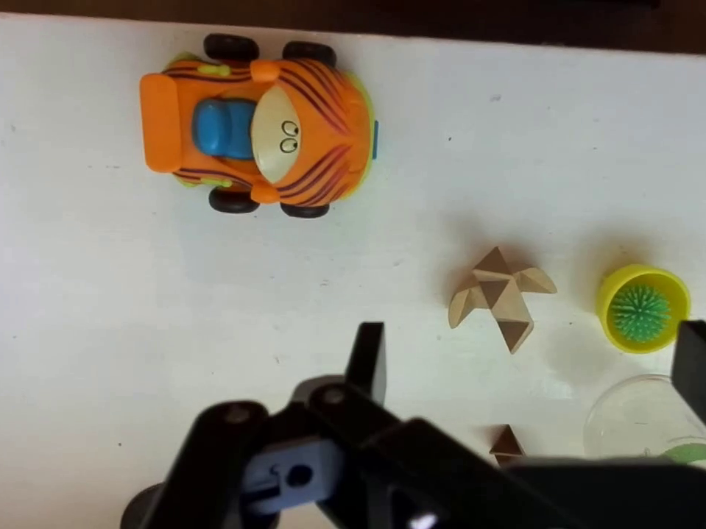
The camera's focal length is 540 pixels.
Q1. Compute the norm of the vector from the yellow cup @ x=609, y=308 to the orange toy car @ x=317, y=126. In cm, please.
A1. 21.2 cm.

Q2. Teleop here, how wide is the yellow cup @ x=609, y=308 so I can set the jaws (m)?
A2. 0.056 m.

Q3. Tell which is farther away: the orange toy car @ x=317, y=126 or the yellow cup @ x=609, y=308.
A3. The yellow cup.

